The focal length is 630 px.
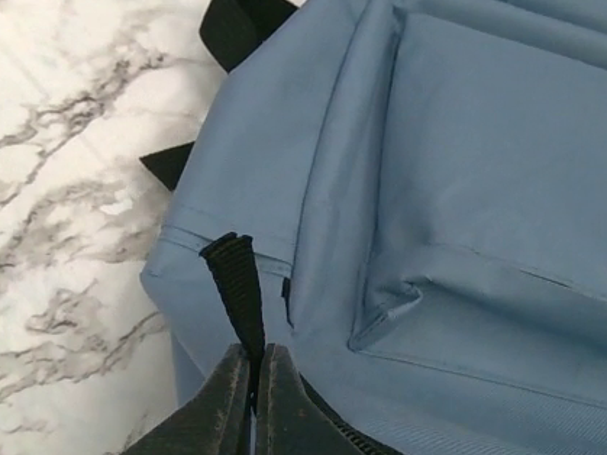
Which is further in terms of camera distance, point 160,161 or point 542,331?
point 160,161

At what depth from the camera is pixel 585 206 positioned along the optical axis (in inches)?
11.69

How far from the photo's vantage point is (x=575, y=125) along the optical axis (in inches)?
12.64

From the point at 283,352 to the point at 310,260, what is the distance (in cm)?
12.8

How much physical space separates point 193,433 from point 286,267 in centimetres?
17.6

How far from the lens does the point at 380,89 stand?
32.1 centimetres

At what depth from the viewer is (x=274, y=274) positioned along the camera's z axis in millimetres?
261

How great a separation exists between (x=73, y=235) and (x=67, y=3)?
0.132 metres

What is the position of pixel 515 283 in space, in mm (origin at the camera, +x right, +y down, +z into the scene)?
(87, 23, 259)

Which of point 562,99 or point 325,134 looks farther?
point 562,99

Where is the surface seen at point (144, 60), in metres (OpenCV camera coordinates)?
(-0.085, -0.088, 0.338)

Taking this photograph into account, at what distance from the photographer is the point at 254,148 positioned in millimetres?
284

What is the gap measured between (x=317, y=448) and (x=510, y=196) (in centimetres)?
23.0

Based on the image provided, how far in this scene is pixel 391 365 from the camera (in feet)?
0.835

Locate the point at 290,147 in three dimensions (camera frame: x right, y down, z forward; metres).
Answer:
(-0.006, -0.036, 0.291)

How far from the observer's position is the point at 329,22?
1.047 ft

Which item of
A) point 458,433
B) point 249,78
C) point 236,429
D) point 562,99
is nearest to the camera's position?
point 236,429

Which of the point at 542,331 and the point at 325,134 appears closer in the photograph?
the point at 542,331

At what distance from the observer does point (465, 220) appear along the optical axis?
0.275 meters

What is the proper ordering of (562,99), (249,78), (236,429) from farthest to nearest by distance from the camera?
1. (562,99)
2. (249,78)
3. (236,429)

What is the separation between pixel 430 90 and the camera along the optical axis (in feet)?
1.027

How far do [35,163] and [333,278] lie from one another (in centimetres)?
15.3

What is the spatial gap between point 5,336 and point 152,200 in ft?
0.305
